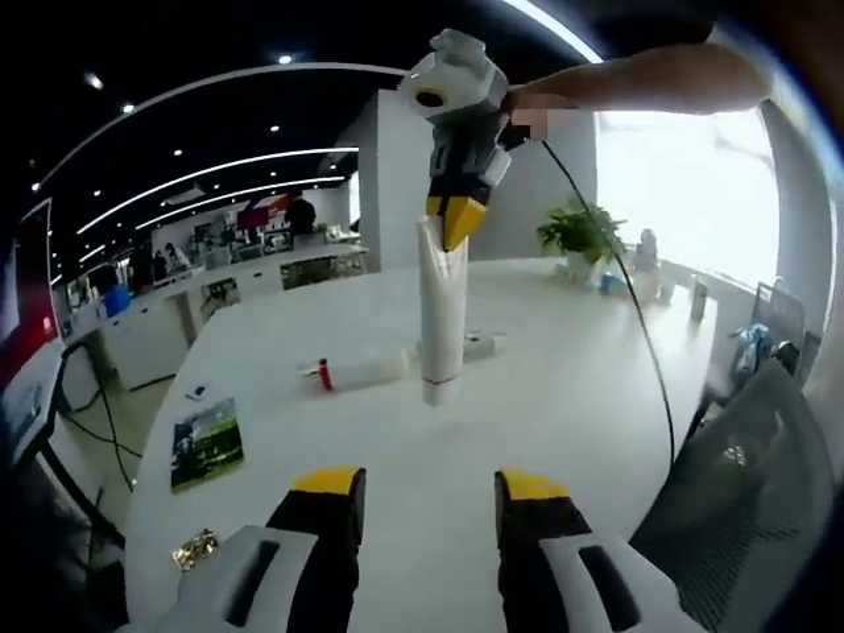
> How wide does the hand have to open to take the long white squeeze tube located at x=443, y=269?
4.1 centimetres
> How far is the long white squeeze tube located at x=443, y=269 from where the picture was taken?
23.1 centimetres
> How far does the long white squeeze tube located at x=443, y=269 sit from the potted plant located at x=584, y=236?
92.9 centimetres
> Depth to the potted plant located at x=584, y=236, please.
88.4 centimetres
